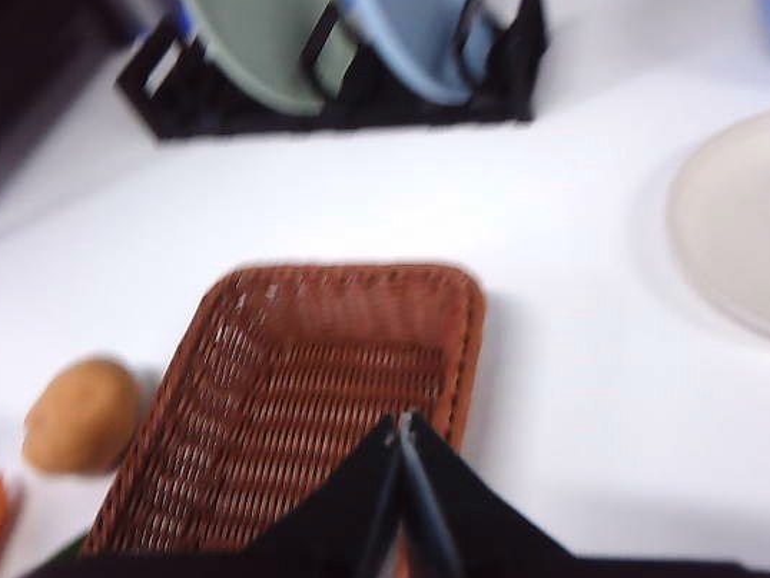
Toward the white plate near (757,213), the tan potato must move in the image in this vertical direction: up.
Relative to the gripper, the basket near (294,356) is on the left.
In the photo, the white plate near (757,213) appears, relative to the basket near (294,356), more to the right.
In the photo, the tan potato appears, relative to the white plate near (757,213), more to the left.
Vertical direction in the photo, the basket near (294,356) to the white plate near (757,213): up.
